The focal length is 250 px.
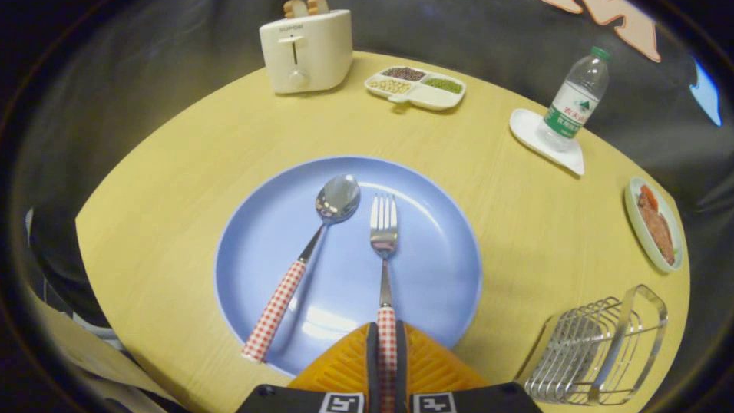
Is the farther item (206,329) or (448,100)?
(448,100)

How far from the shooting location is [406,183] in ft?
0.777

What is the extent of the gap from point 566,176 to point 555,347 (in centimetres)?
27.6

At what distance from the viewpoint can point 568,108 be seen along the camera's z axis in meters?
0.248

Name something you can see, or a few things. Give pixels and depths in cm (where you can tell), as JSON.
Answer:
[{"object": "yellow table", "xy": [201, 156], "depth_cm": 30.9}, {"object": "fork", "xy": [384, 229], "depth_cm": 21.3}, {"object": "blue plate", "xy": [431, 279], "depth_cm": 18.6}, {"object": "wire holder", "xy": [596, 359]}, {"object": "spoon", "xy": [312, 248], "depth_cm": 20.0}]

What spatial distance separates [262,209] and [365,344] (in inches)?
6.53

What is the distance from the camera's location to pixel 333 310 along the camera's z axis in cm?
17.7

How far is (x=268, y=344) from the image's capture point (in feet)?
0.430

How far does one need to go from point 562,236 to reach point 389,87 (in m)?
0.354

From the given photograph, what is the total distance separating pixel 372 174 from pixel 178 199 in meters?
0.257

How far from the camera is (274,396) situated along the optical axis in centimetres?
5.8

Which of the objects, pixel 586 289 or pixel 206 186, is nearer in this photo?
pixel 586 289

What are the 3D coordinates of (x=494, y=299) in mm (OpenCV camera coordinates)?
(110, 92, 183)

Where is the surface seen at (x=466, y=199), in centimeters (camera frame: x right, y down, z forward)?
(10.3, -1.0, 24.9)

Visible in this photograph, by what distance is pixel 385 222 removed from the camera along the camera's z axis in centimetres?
21.7

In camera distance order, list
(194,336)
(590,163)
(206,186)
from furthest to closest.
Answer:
1. (590,163)
2. (206,186)
3. (194,336)

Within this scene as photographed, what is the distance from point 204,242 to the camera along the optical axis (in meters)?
0.224

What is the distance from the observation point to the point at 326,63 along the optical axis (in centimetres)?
33.6
